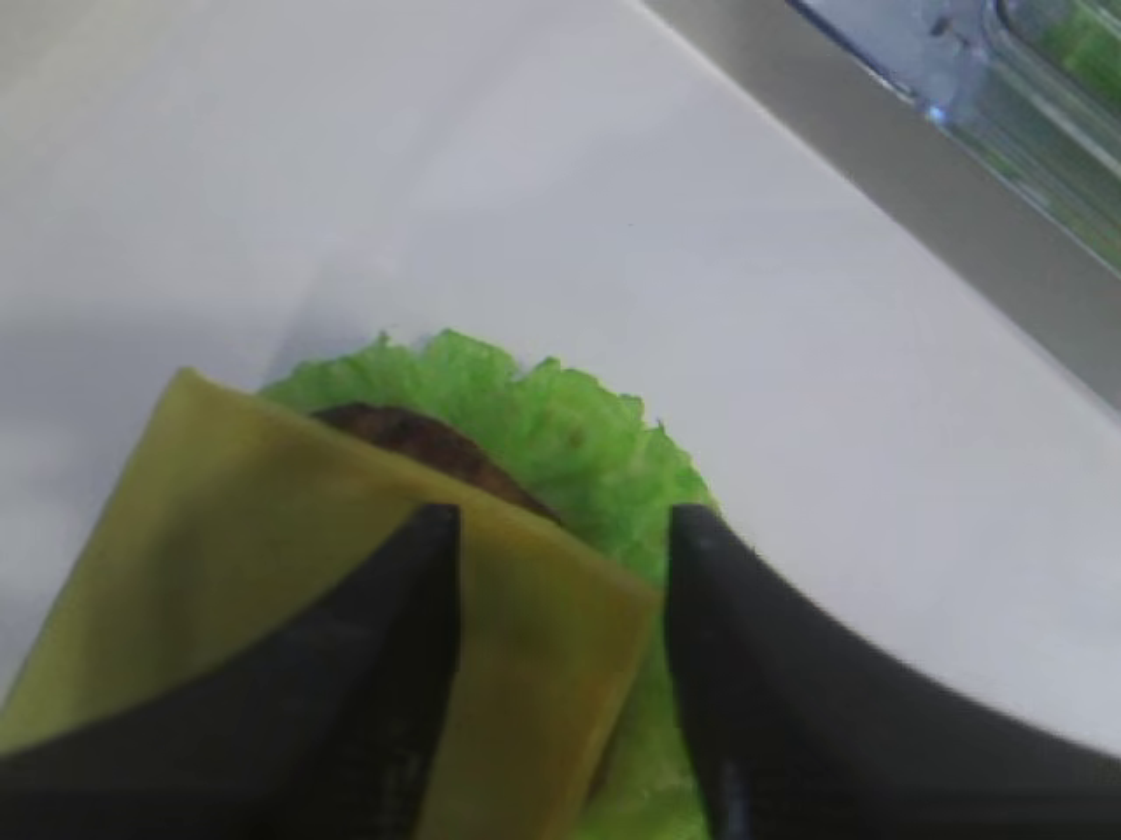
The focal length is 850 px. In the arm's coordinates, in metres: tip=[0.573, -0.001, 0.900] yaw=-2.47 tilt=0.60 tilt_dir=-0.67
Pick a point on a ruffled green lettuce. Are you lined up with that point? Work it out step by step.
Ruffled green lettuce: at (578, 438)
Going straight down, the gripper lands at: (577, 568)
Gap right in the image ≈ -0.003 m
Gap up in the image ≈ 0.024 m
Image right, in the arm's axes = (cos(yaw), sin(yaw)) = (cos(-2.47), sin(-2.47)) = (-0.783, -0.622)
Image up, in the arm's axes = (-sin(yaw), cos(yaw)) = (0.622, -0.783)
Move = gap right × image right + gap up × image up = -0.003 × (-0.783, -0.622) + 0.024 × (0.622, -0.783) = (0.017, -0.017) m
Target = tip + move = (0.573, -0.001) + (0.017, -0.017) = (0.590, -0.018) m
Length of the move = √(0.017² + (-0.017)²) = 0.024 m
Lined up (within 0.02 m)? 0.024 ≥ 0.02, so no
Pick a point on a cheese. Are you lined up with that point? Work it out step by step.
Cheese: at (316, 576)
Going straight down, the gripper lands at: (577, 568)
Gap right in the image ≈ -0.043 m
Gap up in the image ≈ -0.001 m
Image right, in the arm's axes = (cos(yaw), sin(yaw)) = (cos(-2.47), sin(-2.47)) = (-0.783, -0.622)
Image up, in the arm's axes = (-sin(yaw), cos(yaw)) = (0.622, -0.783)
Move = gap right × image right + gap up × image up = -0.043 × (-0.783, -0.622) + (-0.001) × (0.622, -0.783) = (0.033, 0.028) m
Target = tip + move = (0.573, -0.001) + (0.033, 0.028) = (0.606, 0.027) m
Length of the move = √(0.033² + 0.028²) = 0.043 m
Lined up (within 0.02 m)? 0.043 ≥ 0.02, so no
